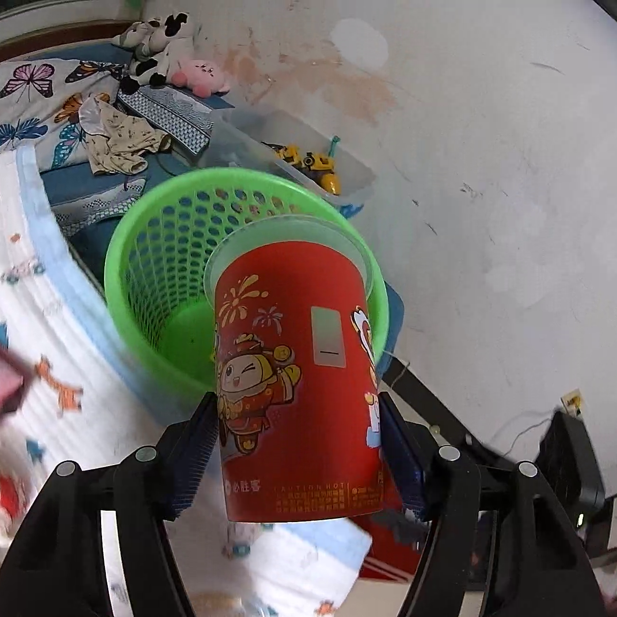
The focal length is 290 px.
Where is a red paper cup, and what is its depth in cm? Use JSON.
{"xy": [296, 380], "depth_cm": 9.4}
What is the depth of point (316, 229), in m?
0.12
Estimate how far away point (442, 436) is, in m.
1.17
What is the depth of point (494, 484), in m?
0.06
